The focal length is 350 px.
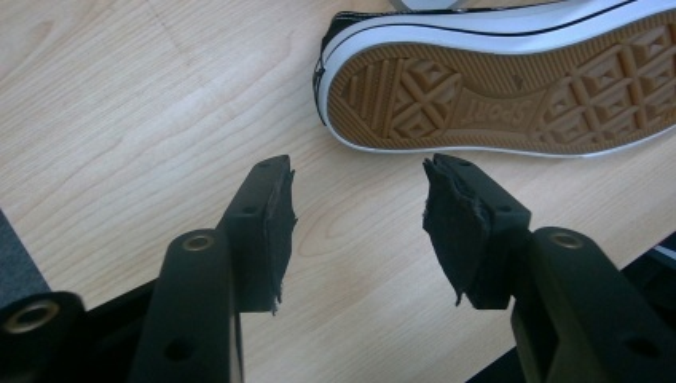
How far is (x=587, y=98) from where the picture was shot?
19.2 centimetres

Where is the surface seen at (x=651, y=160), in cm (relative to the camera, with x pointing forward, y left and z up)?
(23.9, -21.8, 2.2)

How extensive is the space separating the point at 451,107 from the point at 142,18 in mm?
213

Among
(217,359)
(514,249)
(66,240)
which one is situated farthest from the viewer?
(66,240)

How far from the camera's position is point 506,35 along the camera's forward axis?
16.6 cm

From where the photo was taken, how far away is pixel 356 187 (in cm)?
23.1

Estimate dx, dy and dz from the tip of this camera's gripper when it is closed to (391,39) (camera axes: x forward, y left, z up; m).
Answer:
(0.053, -0.020, 0.066)

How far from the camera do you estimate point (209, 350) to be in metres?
0.052

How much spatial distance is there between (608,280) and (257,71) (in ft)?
0.734

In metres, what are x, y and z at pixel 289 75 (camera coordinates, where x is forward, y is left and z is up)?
(0.235, 0.033, 0.079)

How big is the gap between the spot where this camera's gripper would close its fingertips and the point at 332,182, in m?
0.124

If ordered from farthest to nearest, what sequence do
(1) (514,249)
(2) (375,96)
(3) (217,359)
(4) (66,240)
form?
(4) (66,240)
(2) (375,96)
(1) (514,249)
(3) (217,359)

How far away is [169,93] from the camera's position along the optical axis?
231mm

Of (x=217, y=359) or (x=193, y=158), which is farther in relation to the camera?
(x=193, y=158)

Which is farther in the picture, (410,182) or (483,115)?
(410,182)

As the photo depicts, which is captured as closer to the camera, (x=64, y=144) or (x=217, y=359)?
(x=217, y=359)

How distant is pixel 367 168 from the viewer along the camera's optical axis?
233 mm

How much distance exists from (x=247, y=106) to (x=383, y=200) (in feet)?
0.363

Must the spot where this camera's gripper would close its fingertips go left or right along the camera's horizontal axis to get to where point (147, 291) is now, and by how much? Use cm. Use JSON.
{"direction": "left", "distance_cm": 4.5}

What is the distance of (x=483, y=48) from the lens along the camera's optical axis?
0.165 m

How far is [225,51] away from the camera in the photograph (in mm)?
235

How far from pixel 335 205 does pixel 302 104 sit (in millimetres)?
71

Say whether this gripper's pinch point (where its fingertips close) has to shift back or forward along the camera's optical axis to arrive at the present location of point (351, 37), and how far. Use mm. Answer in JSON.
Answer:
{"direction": "forward", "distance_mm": 57}

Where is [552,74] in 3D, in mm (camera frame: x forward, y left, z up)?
(180, -112, 61)

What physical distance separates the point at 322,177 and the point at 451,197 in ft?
0.467

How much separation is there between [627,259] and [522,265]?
8.75 inches

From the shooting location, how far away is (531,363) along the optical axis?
2.78 inches
